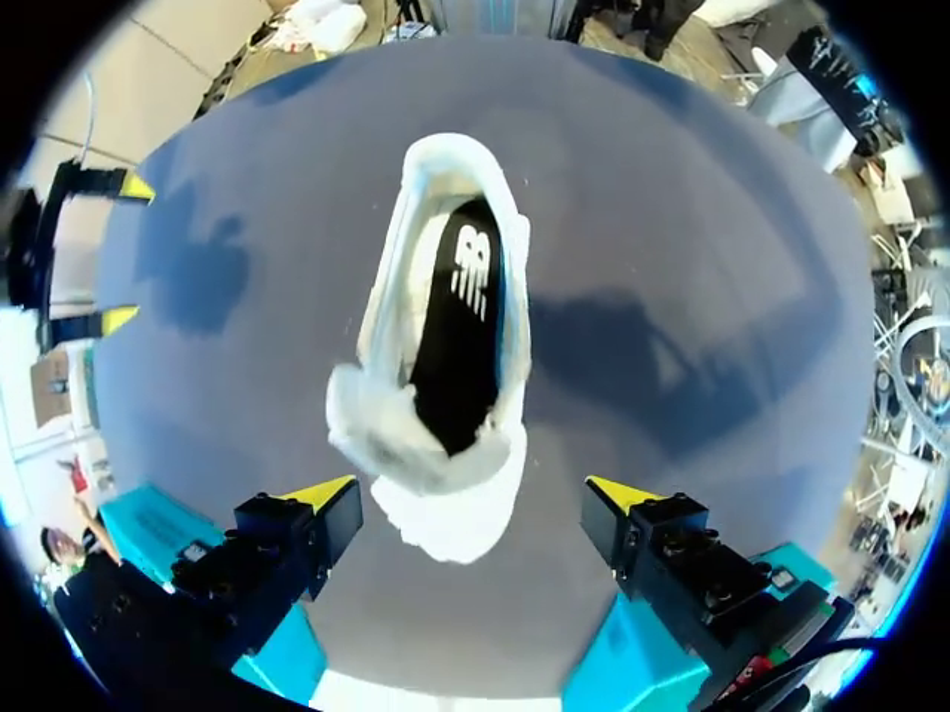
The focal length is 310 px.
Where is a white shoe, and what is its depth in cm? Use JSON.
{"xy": [437, 310], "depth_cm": 19.7}
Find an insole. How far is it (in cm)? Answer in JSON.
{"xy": [469, 255], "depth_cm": 19.2}
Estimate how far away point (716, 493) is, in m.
0.242
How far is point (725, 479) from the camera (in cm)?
24.0
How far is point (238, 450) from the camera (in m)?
0.271
